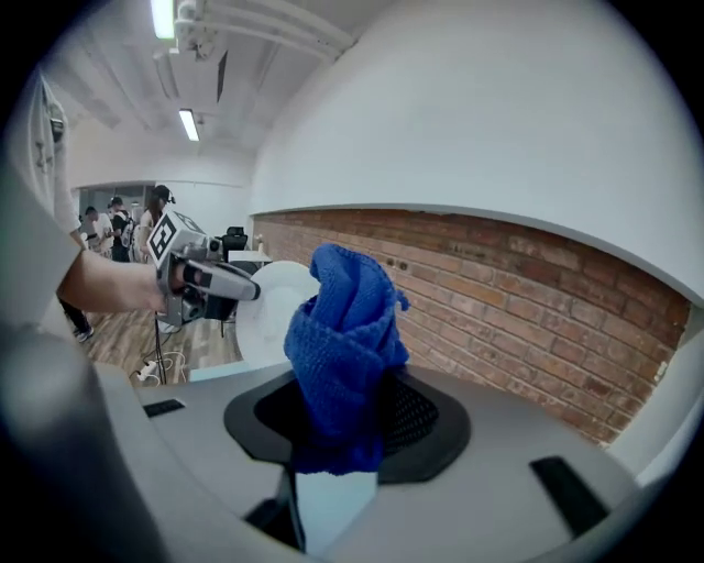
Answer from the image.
Comparing the surface at column 488, row 246 with the surface at column 244, row 152, the object at greater depth is the surface at column 244, row 152.
From the viewpoint of this photo, the surface at column 233, row 169 is 285 cm away.
The direct distance between the surface at column 244, row 152 and the surface at column 220, row 315 works out to 447 cm.
In terms of distance to the camera, between the surface at column 220, row 315 and the surface at column 426, row 343 the larger belongs to the surface at column 426, row 343.
The surface at column 237, row 168 lies at a distance from the surface at column 426, row 343 of about 454 cm.
The surface at column 499, row 335 has a depth from the camera of 39 cm.
The camera's distance to the surface at column 237, row 168 comes out to 288 cm.
